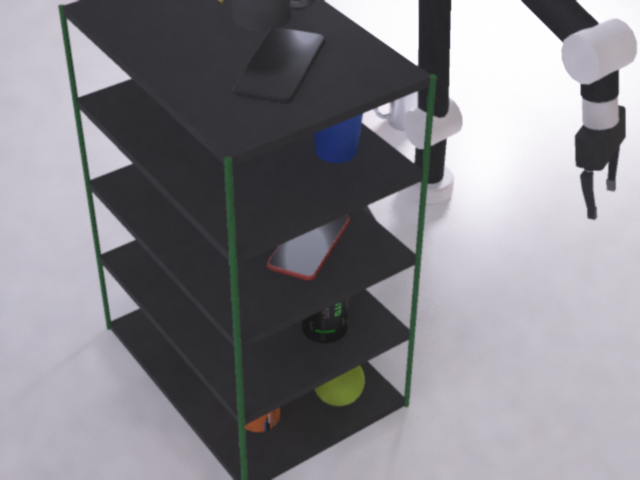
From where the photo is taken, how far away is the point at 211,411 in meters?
1.836

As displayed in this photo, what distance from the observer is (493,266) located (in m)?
2.116

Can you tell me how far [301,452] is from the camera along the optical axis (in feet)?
5.829

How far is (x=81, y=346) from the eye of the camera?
195.9cm

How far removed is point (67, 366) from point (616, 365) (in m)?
0.884

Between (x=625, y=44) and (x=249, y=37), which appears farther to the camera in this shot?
(x=625, y=44)

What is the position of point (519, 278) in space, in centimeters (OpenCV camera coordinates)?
(34.8, 6.7, 209.3)

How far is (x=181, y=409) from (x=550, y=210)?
81.9cm

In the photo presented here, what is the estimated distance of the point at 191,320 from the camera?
1777mm

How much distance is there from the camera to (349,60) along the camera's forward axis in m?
1.503

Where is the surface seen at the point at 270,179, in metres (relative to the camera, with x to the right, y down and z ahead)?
(-0.064, -0.079, 1.557)

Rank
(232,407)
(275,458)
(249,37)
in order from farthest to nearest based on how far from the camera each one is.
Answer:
(275,458) → (232,407) → (249,37)

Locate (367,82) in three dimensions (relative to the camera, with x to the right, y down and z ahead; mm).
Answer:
(58, -192, 1465)

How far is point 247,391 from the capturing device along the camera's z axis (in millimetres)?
1671

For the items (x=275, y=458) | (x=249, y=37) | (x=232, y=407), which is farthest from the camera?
(x=275, y=458)

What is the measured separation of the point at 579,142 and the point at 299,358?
1.720 ft

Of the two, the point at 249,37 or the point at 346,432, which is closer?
the point at 249,37

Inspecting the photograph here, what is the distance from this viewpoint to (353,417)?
6.002 feet

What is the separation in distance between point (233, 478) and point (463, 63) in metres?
1.223

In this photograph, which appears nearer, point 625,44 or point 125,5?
point 125,5

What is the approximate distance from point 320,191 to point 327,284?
0.149 m

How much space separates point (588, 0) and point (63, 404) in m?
1.645

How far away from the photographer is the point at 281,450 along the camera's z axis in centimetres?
177.9
